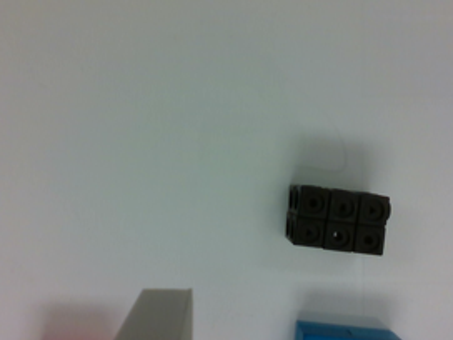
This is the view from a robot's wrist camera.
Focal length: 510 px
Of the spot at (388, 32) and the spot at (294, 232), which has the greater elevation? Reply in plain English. The spot at (294, 232) is higher.
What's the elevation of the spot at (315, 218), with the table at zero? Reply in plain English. It's 1.5 inches up.
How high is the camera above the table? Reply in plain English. It's 14.6 inches up.
